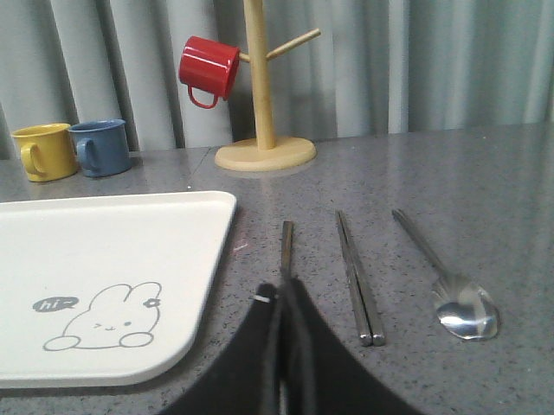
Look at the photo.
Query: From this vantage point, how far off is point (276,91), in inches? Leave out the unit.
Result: 27.5
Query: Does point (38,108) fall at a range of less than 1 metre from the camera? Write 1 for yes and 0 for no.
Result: 1
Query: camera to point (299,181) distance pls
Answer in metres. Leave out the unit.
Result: 0.519
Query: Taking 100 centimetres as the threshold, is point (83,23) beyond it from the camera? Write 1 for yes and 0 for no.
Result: 0
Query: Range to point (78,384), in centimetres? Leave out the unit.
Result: 22.1
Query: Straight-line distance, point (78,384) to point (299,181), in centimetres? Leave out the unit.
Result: 34.6
